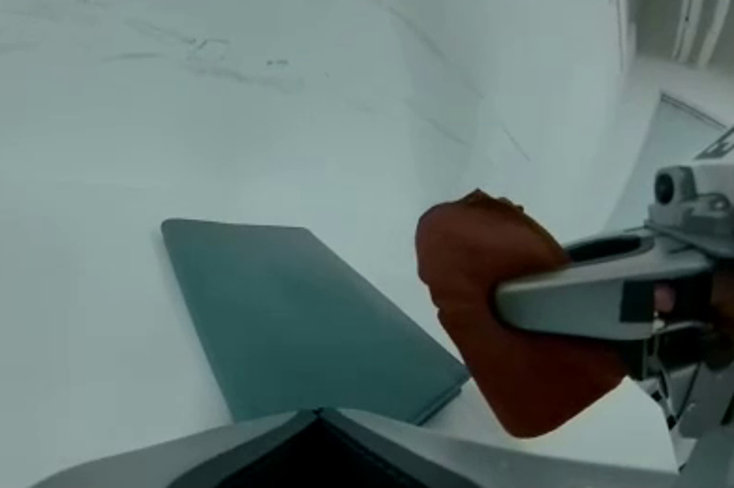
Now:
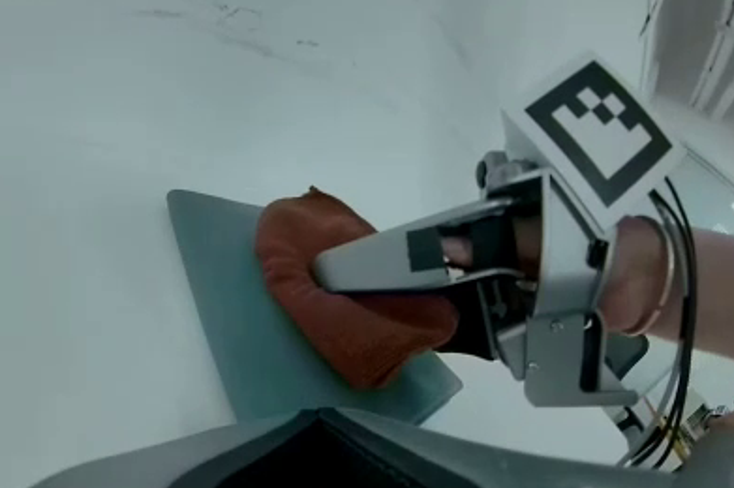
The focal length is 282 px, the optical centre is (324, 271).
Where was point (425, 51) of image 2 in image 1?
[394, 54]
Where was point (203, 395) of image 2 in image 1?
[202, 403]
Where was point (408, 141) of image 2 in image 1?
[392, 144]
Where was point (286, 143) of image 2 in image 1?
[272, 162]
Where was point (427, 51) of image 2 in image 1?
[396, 53]
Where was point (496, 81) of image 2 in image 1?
[472, 72]
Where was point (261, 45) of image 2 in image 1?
[234, 72]
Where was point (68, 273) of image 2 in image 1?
[71, 303]
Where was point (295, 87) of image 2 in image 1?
[272, 107]
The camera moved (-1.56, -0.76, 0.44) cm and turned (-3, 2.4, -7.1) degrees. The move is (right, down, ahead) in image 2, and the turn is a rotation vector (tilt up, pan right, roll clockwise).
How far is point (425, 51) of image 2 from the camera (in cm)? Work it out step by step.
Match in image 1: (394, 54)
Lens distortion: too large to triangulate
Depth ≈ 33.0 cm
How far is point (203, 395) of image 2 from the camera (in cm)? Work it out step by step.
Match in image 1: (202, 403)
Lens distortion: too large to triangulate
Depth ≈ 11.9 cm
